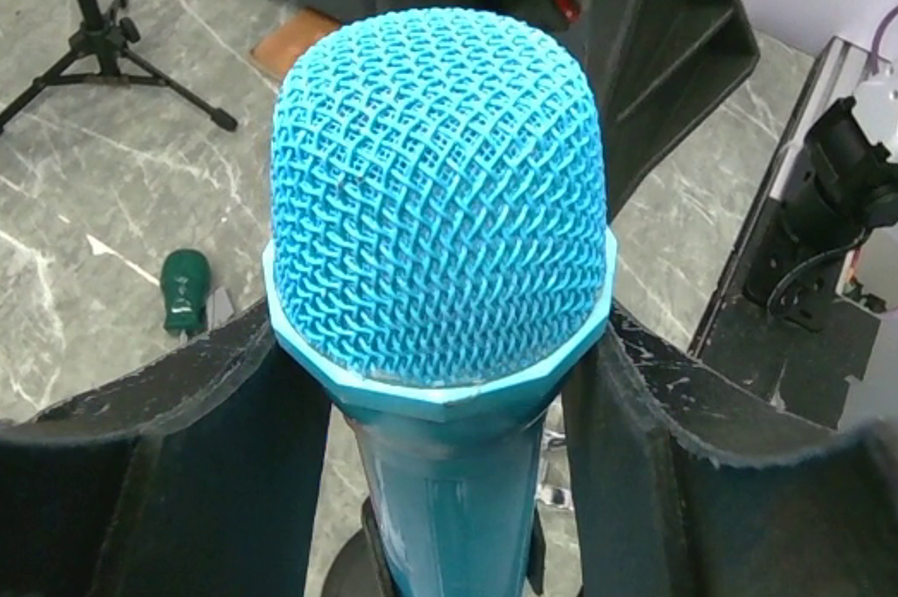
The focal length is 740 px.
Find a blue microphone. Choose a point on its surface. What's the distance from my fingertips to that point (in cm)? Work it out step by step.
Where the fingertips would meet: at (453, 278), depth ≈ 14.9 cm
Blue microphone: at (442, 247), depth ≈ 8.1 cm
Forward = object depth - fingertip depth = 8.1 - 14.9 = -6.8 cm
Right of the fingertips ≈ 0.2 cm
Down from the fingertips ≈ -1.1 cm
Distance = √(forward² + right² + down²) = √((-6.8)² + 0.2² + (-1.1)²) = 6.9 cm
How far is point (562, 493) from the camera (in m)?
0.49
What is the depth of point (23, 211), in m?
0.56
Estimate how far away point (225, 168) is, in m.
0.61
